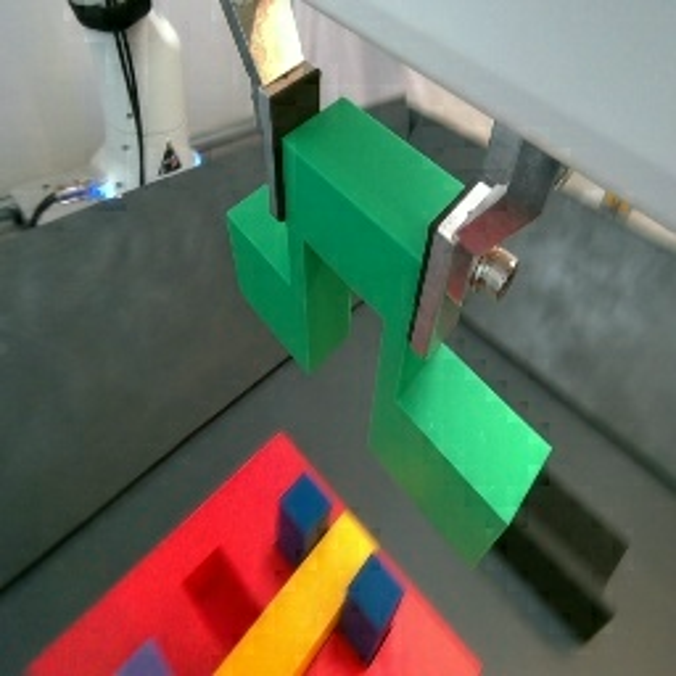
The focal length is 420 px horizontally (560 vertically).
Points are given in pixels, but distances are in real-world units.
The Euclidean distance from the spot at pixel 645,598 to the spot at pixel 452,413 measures 41.9 cm.
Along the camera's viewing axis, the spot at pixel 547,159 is 8.5 cm out.
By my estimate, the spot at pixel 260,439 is 47.2 cm from the camera.
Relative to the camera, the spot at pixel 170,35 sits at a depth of 51.8 cm.
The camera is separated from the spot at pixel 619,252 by 56.7 cm.
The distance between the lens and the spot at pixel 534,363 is 59.0 cm.
